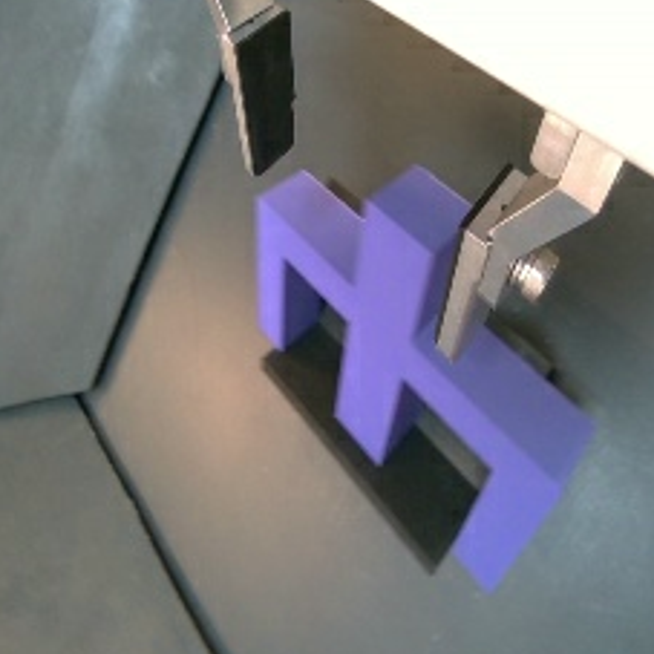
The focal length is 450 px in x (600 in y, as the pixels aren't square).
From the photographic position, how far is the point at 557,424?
6.23 inches

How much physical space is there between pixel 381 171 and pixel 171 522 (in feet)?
0.772

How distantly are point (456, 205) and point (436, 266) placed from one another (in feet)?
0.076

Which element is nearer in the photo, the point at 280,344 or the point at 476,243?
the point at 476,243

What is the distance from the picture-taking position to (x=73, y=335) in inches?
13.86

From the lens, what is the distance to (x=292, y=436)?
0.280 metres

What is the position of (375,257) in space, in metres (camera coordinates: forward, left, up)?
(0.168, -0.018, 0.019)

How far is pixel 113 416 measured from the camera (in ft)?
1.191

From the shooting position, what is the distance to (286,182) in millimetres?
221

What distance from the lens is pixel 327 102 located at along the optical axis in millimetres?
285

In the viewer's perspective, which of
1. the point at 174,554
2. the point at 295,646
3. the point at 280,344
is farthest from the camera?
the point at 174,554

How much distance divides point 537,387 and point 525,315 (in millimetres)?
61

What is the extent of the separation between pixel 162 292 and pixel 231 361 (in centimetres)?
8.1

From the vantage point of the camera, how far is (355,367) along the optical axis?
0.204 metres

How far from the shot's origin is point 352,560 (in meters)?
0.256

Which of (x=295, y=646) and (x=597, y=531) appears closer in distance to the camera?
(x=597, y=531)

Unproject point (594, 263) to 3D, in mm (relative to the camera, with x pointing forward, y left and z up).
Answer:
(208, -125, 22)

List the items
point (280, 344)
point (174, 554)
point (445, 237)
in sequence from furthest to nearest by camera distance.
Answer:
point (174, 554) → point (280, 344) → point (445, 237)

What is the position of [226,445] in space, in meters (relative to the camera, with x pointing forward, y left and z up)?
(0.305, 0.068, -0.060)

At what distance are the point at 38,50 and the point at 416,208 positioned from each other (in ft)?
0.953

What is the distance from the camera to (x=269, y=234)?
0.217 meters

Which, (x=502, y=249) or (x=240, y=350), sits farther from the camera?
(x=240, y=350)

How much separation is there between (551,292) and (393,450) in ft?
0.316
